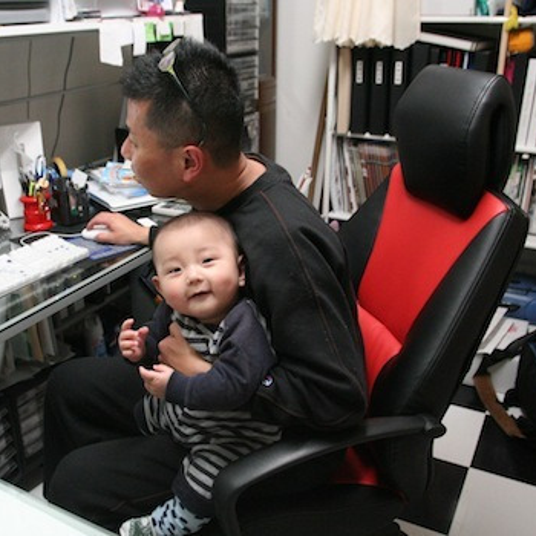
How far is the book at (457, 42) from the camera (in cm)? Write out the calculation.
Opposite edges: (418, 36), (487, 48)
True size ≈ 28.0 cm
Size in the image = √((487 − 418)² + (48 − 36)²) = 70 px
Focal length ≈ 630 px
Depth = focal length × true size / size in the image = 630 × 28.0 / 70 = 252.0 cm
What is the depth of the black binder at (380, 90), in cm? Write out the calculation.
Opposite edges: (382, 47), (377, 135)
True size ≈ 38.0 cm
Size in the image = √((382 − 377)² + (135 − 47)²) = 88 px
Depth = focal length × true size / size in the image = 630 × 38.0 / 88 = 272.0 cm
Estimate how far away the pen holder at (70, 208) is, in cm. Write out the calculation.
Opposite edges: (66, 184), (66, 227)
True size ≈ 13.0 cm
Size in the image = 227 − 184 = 43 px
Depth = focal length × true size / size in the image = 630 × 13.0 / 43 = 190.5 cm
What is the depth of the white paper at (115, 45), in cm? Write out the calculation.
Opposite edges: (115, 20), (115, 66)
True size ≈ 14.1 cm
Size in the image = 66 − 20 = 46 px
Depth = focal length × true size / size in the image = 630 × 14.1 / 46 = 193.1 cm
